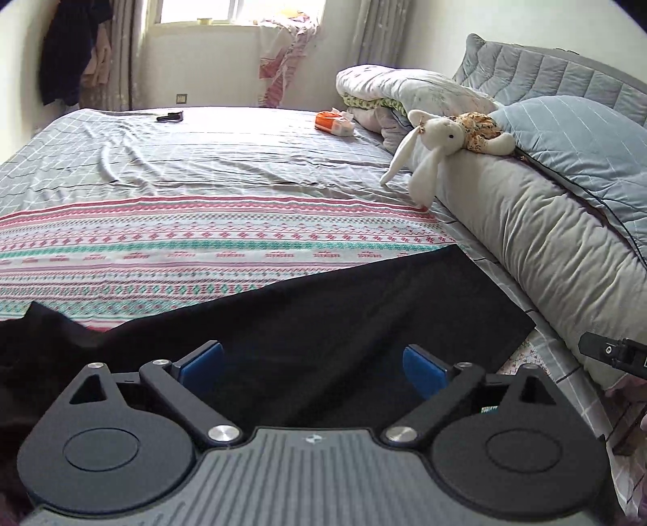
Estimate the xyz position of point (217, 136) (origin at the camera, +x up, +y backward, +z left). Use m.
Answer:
(0.403, -0.771, 0.278)

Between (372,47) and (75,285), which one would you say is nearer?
(75,285)

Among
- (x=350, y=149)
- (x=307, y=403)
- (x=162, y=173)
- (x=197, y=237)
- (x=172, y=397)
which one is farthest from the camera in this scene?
(x=350, y=149)

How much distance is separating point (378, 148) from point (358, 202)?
490 millimetres

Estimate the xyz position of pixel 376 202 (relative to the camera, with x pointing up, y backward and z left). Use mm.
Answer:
(148, -577, -121)

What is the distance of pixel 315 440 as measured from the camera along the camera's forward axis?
6.1 cm

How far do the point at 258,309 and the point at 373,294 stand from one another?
139mm

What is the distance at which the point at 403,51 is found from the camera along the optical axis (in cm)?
178.0

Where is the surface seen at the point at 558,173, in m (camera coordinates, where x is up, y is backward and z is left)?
(0.206, -0.427, -0.481)

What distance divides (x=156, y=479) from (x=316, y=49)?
241.9 centimetres

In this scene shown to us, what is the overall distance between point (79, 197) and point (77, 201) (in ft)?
0.057

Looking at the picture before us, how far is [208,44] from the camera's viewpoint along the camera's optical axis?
1.608 m

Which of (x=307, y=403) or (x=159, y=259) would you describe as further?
(x=159, y=259)

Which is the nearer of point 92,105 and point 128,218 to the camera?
point 128,218

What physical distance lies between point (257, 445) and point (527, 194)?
581 millimetres

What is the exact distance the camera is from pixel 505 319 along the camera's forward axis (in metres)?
0.363

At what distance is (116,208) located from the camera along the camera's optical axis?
16.58 inches

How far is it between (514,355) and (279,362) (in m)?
0.294

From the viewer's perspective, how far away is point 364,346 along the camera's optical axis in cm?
28.7

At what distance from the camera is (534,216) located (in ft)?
1.361

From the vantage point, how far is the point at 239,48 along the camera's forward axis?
5.527ft

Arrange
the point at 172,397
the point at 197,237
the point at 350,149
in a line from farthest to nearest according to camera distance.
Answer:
the point at 350,149, the point at 197,237, the point at 172,397

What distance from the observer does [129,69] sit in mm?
1462
